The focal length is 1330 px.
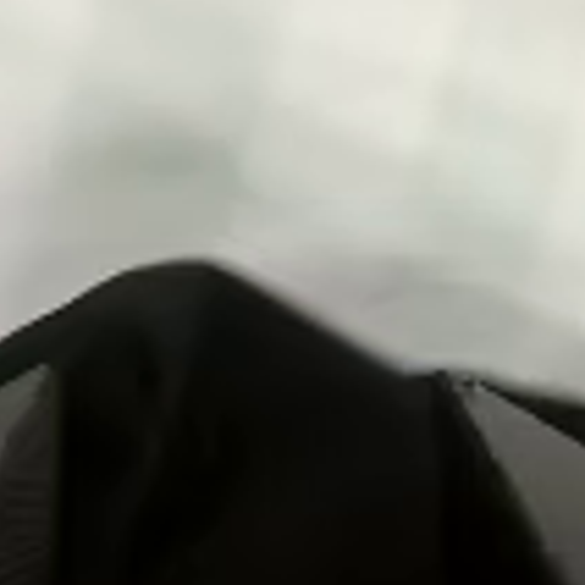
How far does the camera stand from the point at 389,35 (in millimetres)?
273

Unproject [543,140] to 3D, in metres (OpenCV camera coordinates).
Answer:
(0.056, -0.034, 0.297)

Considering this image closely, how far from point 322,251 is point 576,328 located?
0.07 metres

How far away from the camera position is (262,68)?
0.859 feet

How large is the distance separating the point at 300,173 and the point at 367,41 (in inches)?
1.20

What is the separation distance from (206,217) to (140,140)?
0.071 ft

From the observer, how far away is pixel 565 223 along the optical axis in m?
0.30

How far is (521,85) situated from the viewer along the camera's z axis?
0.29 m

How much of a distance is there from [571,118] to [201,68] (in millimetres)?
91

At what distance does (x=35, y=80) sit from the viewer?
242 mm

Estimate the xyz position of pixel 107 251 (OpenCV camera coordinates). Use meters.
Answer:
(-0.036, -0.008, 0.256)

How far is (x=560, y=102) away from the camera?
0.972 ft

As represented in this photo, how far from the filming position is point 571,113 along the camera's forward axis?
298 millimetres

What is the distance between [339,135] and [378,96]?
0.01 m

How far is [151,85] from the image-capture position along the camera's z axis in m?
0.25

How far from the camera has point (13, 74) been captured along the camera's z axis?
239mm

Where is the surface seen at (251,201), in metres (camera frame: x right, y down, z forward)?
(-0.008, -0.018, 0.268)
